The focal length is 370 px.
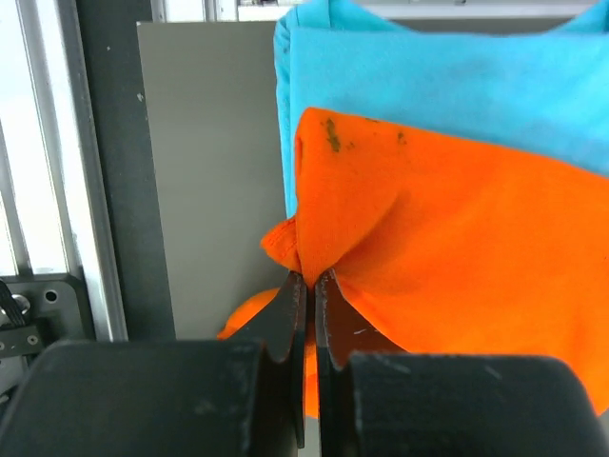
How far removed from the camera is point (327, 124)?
0.163 meters

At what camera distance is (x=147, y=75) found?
20.4 centimetres

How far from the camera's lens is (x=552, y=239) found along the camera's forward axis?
20.0 centimetres

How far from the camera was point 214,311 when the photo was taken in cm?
24.0

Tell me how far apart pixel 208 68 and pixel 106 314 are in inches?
6.47

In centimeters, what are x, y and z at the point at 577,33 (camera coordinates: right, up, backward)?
(13.9, 10.1, -19.1)

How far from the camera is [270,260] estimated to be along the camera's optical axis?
0.233 m

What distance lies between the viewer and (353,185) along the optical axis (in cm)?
16.6

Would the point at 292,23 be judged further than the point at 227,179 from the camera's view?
No

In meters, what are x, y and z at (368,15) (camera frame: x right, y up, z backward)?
(0.031, 0.112, -0.194)

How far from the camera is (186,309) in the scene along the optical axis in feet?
0.780

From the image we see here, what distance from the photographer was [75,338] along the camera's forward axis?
0.227 m

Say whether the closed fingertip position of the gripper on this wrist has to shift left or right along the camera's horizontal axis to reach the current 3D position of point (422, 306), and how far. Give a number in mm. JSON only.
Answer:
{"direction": "right", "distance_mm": 58}

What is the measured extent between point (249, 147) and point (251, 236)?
5.4 cm

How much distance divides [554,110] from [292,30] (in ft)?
0.477

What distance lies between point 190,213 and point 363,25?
143 mm

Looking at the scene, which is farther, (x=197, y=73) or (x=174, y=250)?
(x=174, y=250)

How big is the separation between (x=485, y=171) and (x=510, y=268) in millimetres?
55

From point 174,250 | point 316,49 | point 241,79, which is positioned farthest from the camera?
point 174,250

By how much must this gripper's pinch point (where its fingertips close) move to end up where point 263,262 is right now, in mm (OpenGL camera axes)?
(-30, -2, -84)

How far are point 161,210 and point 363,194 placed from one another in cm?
12.5

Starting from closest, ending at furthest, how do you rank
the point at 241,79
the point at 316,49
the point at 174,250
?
the point at 316,49
the point at 241,79
the point at 174,250

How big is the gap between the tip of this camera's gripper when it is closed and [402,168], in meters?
0.072

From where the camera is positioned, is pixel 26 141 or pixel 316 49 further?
pixel 26 141

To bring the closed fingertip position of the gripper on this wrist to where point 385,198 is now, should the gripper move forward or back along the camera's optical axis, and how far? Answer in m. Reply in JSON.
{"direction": "forward", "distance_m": 0.026}

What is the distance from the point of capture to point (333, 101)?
19.3 cm

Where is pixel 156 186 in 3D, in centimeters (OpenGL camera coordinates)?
(-9.0, 2.5, -21.8)
